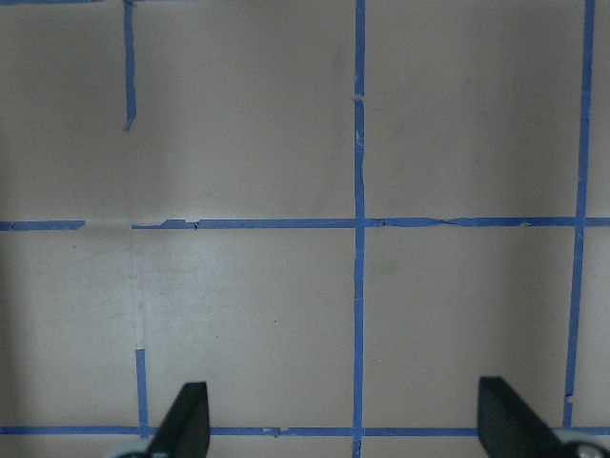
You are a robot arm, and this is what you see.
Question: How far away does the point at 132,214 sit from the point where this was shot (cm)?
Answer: 48.9 centimeters

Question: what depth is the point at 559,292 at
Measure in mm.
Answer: 490 millimeters

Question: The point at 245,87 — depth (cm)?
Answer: 47.2 centimeters

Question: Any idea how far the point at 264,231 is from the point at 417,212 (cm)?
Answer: 16.9 centimeters

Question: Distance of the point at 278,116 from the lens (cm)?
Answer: 47.5 centimeters

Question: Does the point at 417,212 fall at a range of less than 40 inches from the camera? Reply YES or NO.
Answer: YES

